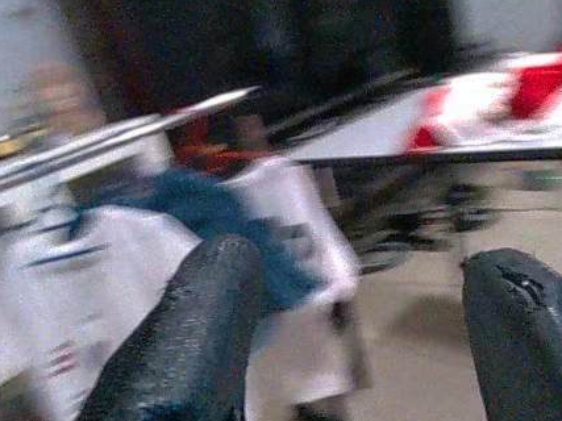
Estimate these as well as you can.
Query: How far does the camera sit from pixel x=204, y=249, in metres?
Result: Approx. 0.096 m
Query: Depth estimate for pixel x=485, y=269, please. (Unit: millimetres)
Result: Approx. 85 mm
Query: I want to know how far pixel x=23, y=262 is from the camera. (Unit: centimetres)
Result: Approx. 87.5 cm
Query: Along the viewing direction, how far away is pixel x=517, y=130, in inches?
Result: Approx. 36.3 in
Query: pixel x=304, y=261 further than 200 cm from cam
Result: No
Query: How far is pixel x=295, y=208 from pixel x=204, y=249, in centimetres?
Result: Approx. 95.9 cm
